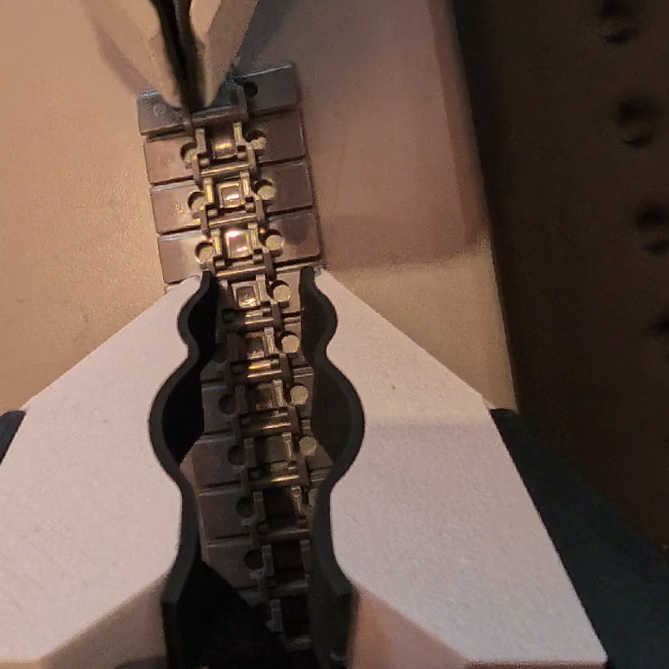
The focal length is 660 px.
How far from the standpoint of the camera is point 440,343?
0.158 metres

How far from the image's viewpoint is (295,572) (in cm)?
15.1

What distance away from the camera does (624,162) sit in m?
0.140

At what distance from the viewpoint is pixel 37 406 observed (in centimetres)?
9.0

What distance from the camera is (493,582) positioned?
0.072 m

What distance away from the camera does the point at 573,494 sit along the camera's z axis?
0.084 meters

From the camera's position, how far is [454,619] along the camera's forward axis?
68mm
